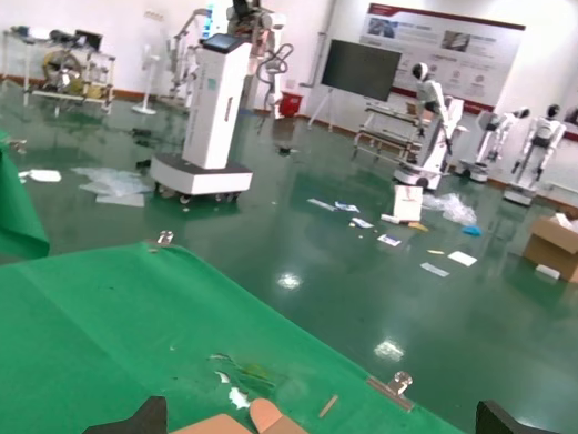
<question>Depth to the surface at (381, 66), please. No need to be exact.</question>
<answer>Approximately 20 ft</answer>
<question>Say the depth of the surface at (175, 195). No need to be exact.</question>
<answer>Approximately 10 ft</answer>
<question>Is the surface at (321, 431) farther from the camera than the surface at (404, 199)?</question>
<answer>No</answer>
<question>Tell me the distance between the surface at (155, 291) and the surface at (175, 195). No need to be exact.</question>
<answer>Approximately 8 ft</answer>
